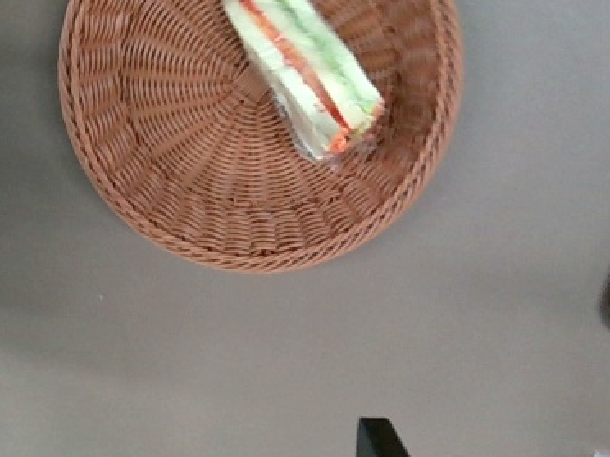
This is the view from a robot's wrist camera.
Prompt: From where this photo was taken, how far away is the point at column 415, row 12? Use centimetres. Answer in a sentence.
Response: Along the camera's viewing axis, the point at column 415, row 12 is 46.2 centimetres out.

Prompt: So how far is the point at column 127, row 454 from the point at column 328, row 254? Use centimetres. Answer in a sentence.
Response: The distance separating the point at column 127, row 454 and the point at column 328, row 254 is roughly 31.8 centimetres.

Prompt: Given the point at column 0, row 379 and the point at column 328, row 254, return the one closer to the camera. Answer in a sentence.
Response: Of the point at column 328, row 254 and the point at column 0, row 379, the one nearer the lens is the point at column 328, row 254.

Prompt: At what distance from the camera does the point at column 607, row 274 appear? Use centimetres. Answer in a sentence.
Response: In camera coordinates, the point at column 607, row 274 has a depth of 58.4 centimetres.

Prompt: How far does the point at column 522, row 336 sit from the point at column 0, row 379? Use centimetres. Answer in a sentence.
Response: A string stretched from the point at column 0, row 379 to the point at column 522, row 336 would measure 49.9 centimetres.

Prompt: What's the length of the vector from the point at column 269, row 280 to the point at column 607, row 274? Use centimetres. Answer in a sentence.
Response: The point at column 607, row 274 lies at a distance from the point at column 269, row 280 of about 29.1 centimetres.

